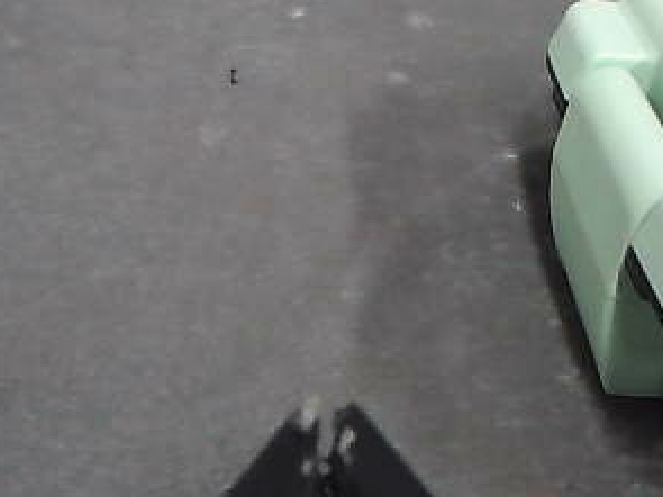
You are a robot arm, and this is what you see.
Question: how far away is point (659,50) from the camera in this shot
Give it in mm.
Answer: I'd estimate 320 mm.

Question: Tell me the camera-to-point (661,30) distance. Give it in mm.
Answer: I'd estimate 326 mm.

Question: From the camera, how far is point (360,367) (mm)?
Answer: About 305 mm.

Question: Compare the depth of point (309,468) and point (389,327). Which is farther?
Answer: I'd go with point (389,327).

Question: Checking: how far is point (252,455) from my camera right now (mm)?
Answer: I'd estimate 273 mm.

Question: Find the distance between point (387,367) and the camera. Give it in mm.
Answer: I'd estimate 306 mm.

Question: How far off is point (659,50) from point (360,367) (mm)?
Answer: About 137 mm, straight-line.

